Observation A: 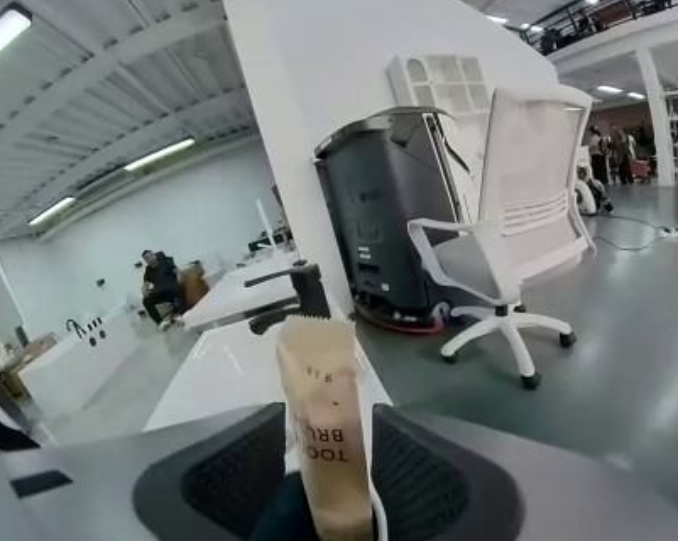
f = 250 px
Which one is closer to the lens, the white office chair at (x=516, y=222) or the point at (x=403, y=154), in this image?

the white office chair at (x=516, y=222)

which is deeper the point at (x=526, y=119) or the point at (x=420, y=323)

the point at (x=420, y=323)

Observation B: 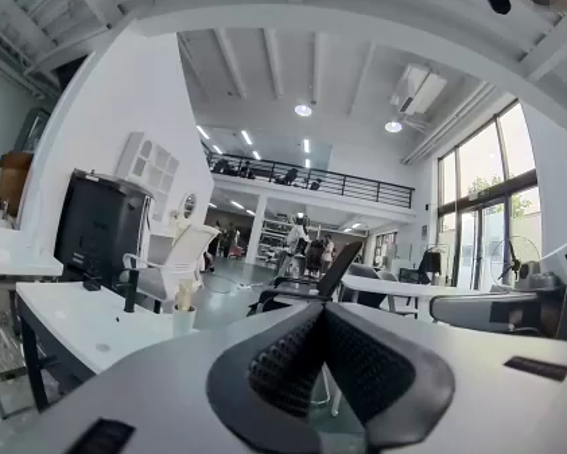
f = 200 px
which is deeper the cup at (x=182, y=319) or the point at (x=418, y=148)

the point at (x=418, y=148)

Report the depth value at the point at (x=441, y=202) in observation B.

approx. 473.3 centimetres

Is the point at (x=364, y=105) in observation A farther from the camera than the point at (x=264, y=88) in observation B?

nope

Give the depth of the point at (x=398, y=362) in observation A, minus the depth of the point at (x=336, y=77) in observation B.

-379.3 centimetres

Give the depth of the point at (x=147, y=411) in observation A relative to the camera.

approx. 148.5 centimetres

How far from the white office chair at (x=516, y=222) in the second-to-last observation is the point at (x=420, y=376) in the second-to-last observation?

approx. 64.9 centimetres

